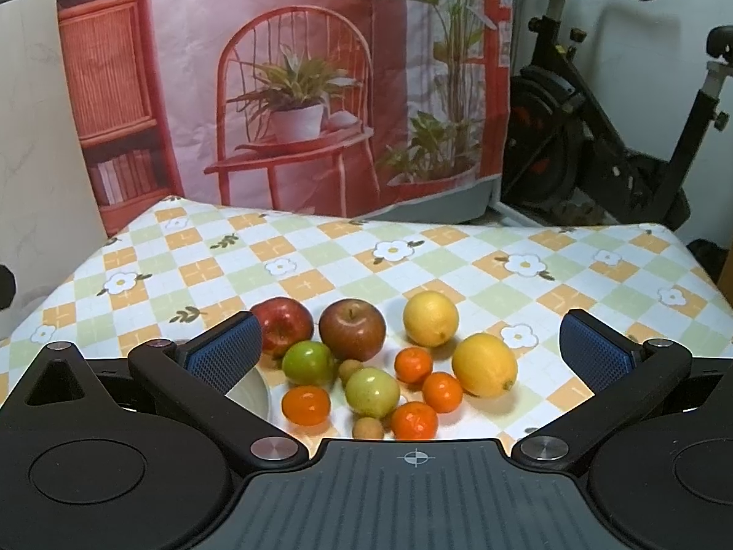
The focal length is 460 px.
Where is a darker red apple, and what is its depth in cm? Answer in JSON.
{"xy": [351, 324], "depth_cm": 42.5}
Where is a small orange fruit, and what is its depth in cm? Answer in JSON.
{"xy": [412, 363], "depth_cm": 41.1}
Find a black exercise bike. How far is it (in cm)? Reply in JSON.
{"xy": [562, 144], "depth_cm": 143.9}
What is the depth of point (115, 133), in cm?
83.8
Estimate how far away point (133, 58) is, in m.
0.805
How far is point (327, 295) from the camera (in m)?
0.545
